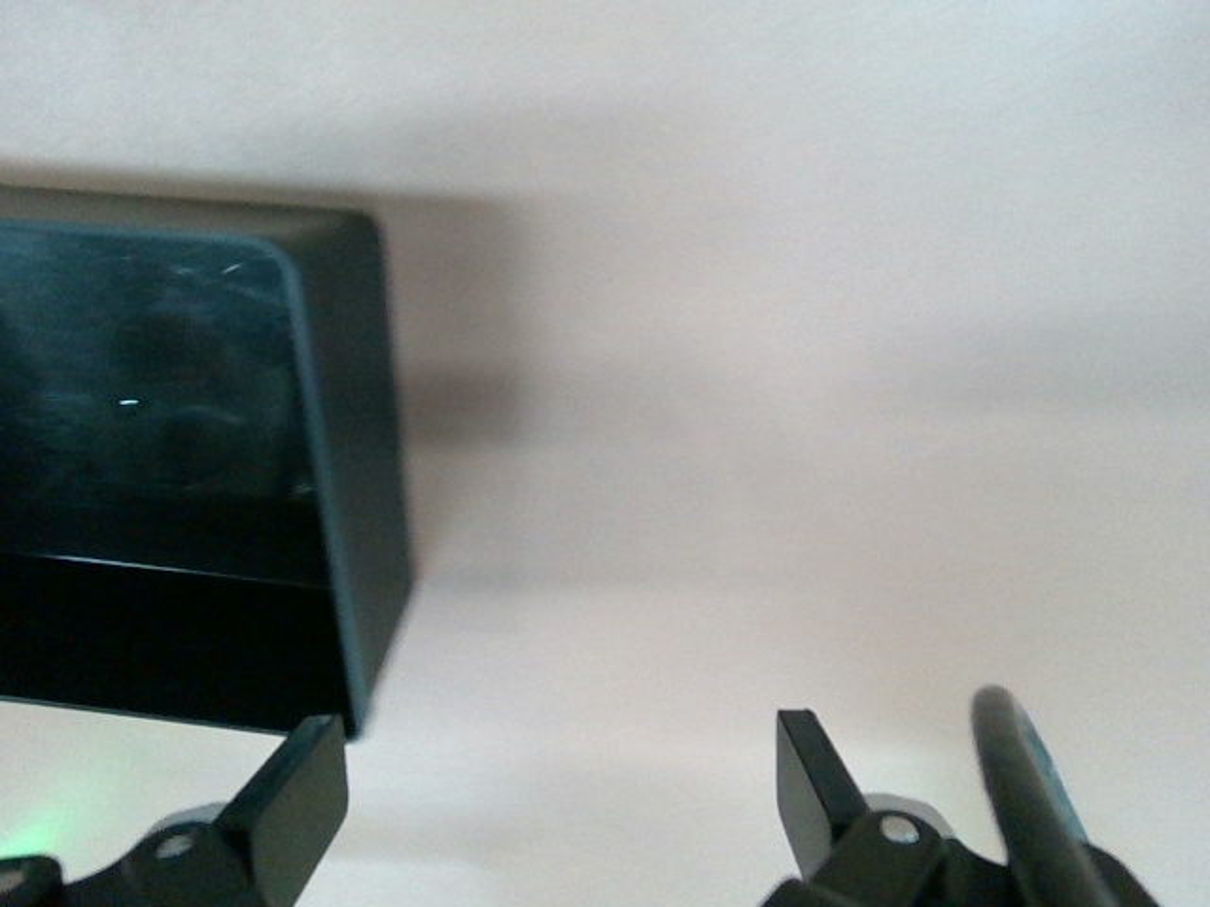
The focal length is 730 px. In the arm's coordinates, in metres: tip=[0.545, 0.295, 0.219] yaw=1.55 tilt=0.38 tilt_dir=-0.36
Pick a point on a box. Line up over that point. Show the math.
Box: at (171, 435)
Spot straight below the gripper: (641, 376)
Offset right in the image ≈ -0.234 m
Offset up in the image ≈ -0.028 m
Image right, in the arm's axes = (cos(yaw), sin(yaw)) = (cos(1.55), sin(1.55)) = (0.021, 1.000)
Image up, in the arm's axes = (-sin(yaw), cos(yaw)) = (-1.000, 0.021)
Move = offset right · image right + offset up · image up = -0.234 · (0.021, 1.000) + (-0.028) · (-1.000, 0.021) = (0.023, -0.235) m
Goal = tip + move = (0.545, 0.295) + (0.023, -0.235) = (0.568, 0.060) m
Distance to move = √(0.023² + (-0.235)²) = 0.236 m
Lined up before the move (within 0.02 m)? 0.236 ≥ 0.02, so no
